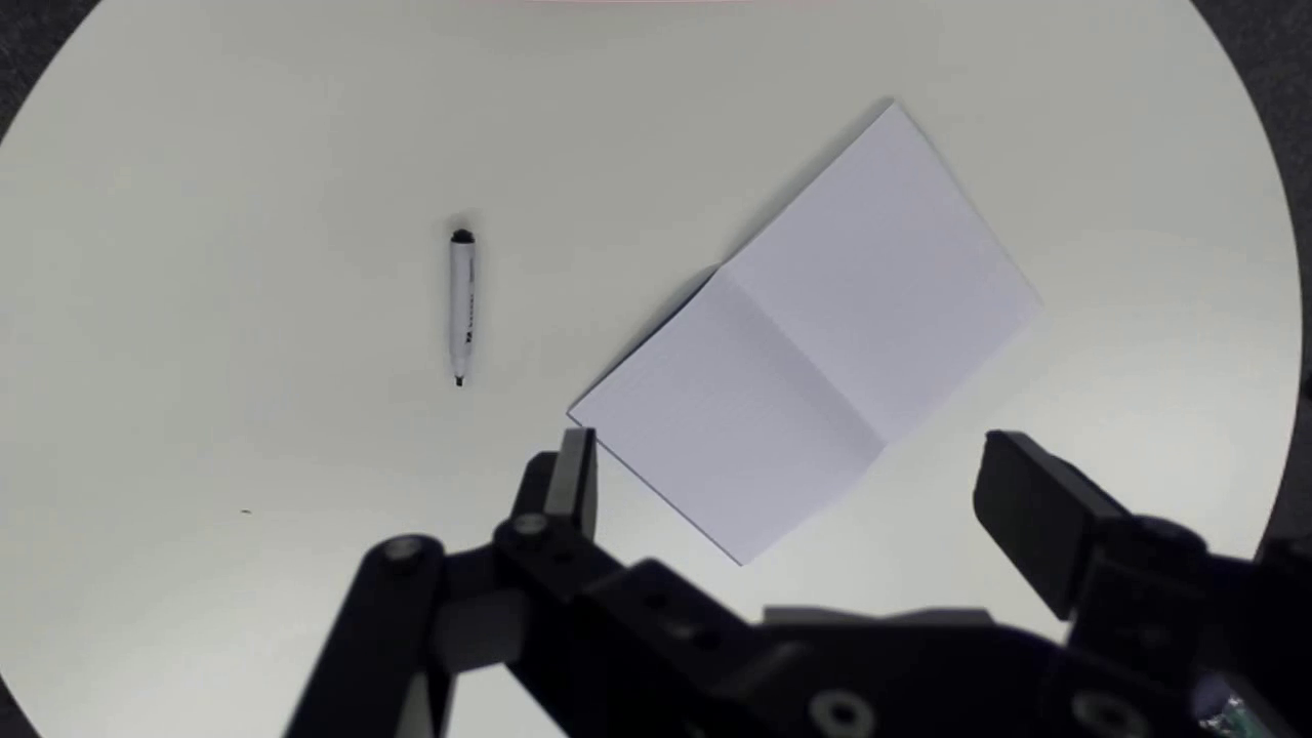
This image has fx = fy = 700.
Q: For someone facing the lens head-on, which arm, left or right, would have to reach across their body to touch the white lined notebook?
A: right
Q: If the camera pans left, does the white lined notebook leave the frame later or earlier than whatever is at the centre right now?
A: earlier
